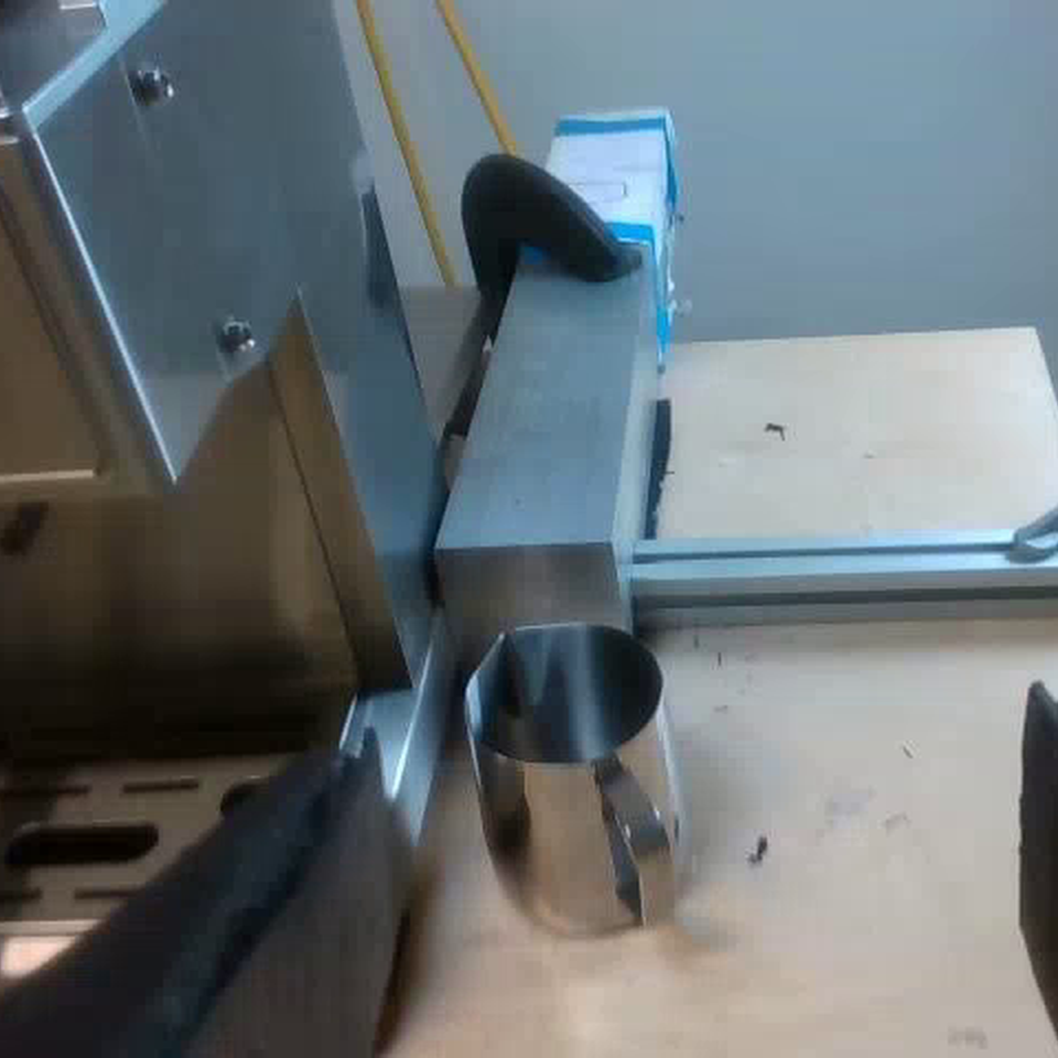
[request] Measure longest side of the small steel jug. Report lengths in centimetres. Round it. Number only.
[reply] 11
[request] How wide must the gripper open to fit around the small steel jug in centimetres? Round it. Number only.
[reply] 7
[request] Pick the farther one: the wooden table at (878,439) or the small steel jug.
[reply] wooden table
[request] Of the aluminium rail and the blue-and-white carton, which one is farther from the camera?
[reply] blue-and-white carton
